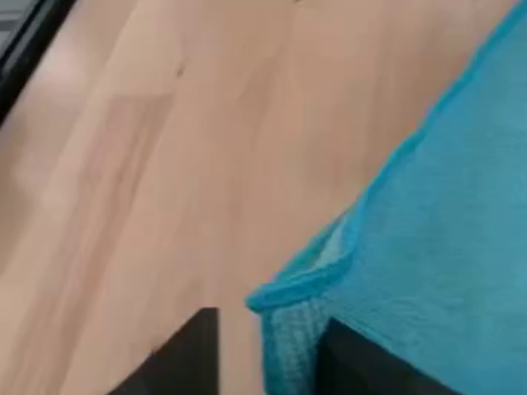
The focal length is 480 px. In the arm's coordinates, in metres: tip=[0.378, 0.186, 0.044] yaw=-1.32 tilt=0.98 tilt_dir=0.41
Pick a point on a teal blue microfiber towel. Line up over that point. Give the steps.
Teal blue microfiber towel: pixel (508, 261)
Going straight down, the gripper lands at: (272, 336)
Gap right in the picture ≈ 0.070 m
Gap up in the picture ≈ 0.036 m
Picture right, in the arm's axes = (cos(yaw), sin(yaw)) = (cos(-1.32), sin(-1.32)) = (0.248, -0.969)
Picture up, in the arm's axes = (-sin(yaw), cos(yaw)) = (0.969, 0.248)
Move = gap right × picture right + gap up × picture up = 0.070 × (0.248, -0.969) + 0.036 × (0.969, 0.248) = (0.052, -0.059) m
Goal = tip + move = (0.378, 0.186) + (0.052, -0.059) = (0.430, 0.127) m
Length of the move = √(0.052² + (-0.059)²) = 0.079 m
Lined up before moving (within 0.02 m)? 0.079 ≥ 0.02, so no
